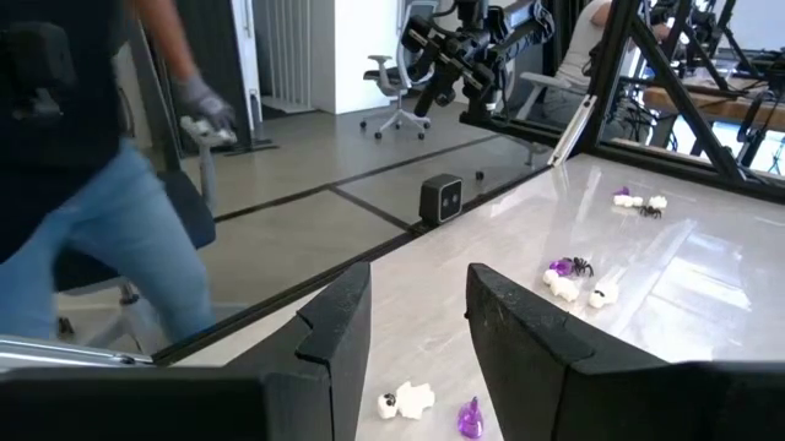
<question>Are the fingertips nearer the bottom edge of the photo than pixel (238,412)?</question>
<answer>No.</answer>
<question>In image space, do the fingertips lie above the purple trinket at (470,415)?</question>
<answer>Yes.</answer>
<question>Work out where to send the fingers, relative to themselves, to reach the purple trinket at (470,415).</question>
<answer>About 36 millimeters right, 135 millimeters down and 83 millimeters forward.</answer>
